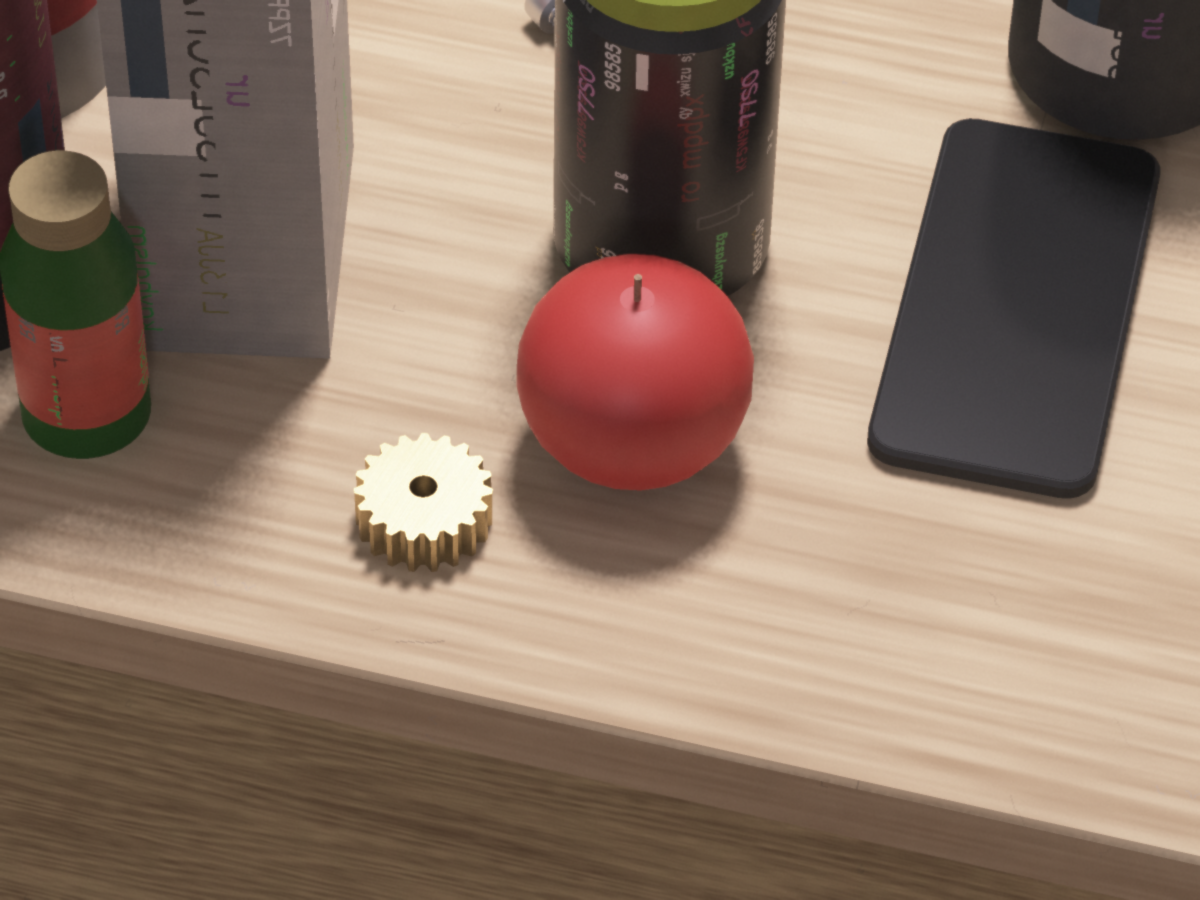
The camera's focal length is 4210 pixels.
Which one is closer up, pixel x=964, y=890 or the bottle located at x=73, y=310?
A. pixel x=964, y=890 B. the bottle located at x=73, y=310
B
Which one is closer up, pixel x=827, y=878 or the phone located at x=1016, y=309?
A. the phone located at x=1016, y=309 B. pixel x=827, y=878
A
Next, the distance between the phone located at x=1016, y=309 and the bottle located at x=73, y=310.
1 foot.
How far from the camera would you say the gear located at x=423, y=502 is?
A. 3 feet B. 7 feet C. 4 feet D. 12 feet
C
Tell me if pixel x=143, y=353 is nearer to the camera than 6 feet.
A. Yes B. No
A
At what distance from the camera does pixel x=742, y=381 appear?
A. 3 feet B. 4 feet
B
